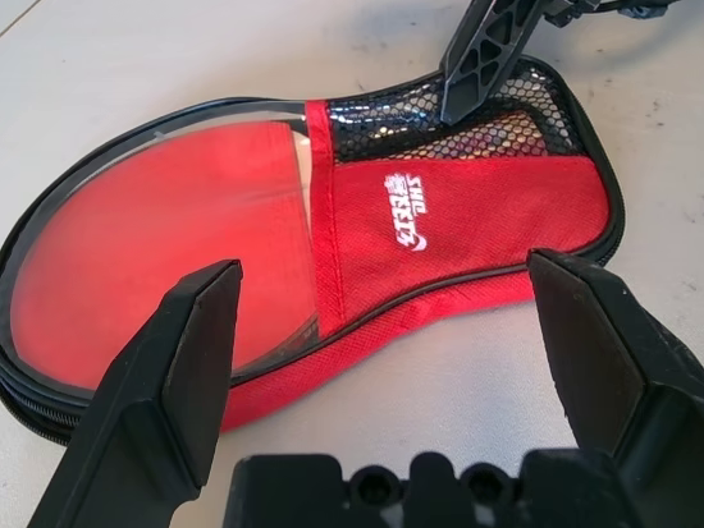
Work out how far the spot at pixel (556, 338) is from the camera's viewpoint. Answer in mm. It's roughly 105 millimetres from the lens.
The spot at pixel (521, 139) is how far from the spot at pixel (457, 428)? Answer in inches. ~5.3 inches
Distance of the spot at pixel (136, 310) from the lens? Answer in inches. About 8.6 inches.
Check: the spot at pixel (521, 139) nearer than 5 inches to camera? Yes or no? No
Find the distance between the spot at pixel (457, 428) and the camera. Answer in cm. 18.7 centimetres, roughly.
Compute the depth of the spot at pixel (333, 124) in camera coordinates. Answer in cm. Roughly 25.6 centimetres from the viewpoint.
